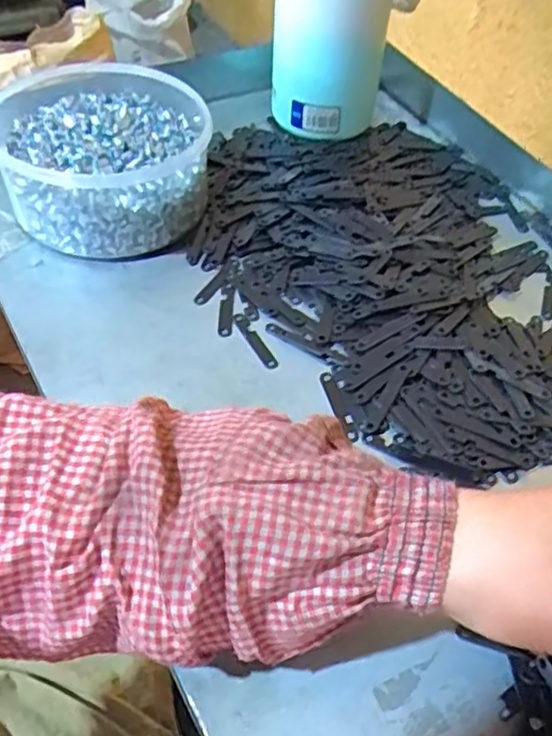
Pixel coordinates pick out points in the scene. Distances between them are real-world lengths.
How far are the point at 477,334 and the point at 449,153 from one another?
23.3 cm

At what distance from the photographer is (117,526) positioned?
25.6 cm

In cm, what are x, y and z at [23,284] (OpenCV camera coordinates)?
(-17.0, -5.5, 46.0)

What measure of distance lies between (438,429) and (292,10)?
1.162 ft

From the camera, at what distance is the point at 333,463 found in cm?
24.9

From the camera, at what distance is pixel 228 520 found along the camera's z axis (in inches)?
9.08

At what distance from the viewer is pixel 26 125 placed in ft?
1.614

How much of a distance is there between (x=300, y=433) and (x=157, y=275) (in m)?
0.245

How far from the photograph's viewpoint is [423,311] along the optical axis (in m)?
0.428

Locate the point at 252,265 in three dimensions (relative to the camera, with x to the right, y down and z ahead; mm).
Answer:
(-16, -72, 477)

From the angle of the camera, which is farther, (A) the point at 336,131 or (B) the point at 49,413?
(A) the point at 336,131

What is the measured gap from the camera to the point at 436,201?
1.734ft

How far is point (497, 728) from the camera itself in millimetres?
276

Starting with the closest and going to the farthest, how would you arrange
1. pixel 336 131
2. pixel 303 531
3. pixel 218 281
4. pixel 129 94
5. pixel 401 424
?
pixel 303 531 < pixel 401 424 < pixel 218 281 < pixel 129 94 < pixel 336 131

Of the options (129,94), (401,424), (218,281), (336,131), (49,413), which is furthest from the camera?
(336,131)

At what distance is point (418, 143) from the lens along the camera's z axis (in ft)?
1.943

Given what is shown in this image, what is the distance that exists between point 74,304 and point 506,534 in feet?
1.042

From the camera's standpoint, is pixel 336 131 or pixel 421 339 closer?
pixel 421 339

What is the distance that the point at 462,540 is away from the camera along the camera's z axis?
0.238 metres

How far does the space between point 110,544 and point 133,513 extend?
0.015 m

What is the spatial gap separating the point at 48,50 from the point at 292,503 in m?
1.165

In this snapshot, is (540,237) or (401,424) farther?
(540,237)

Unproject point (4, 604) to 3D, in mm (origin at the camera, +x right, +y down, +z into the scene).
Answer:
(-106, 93, 258)
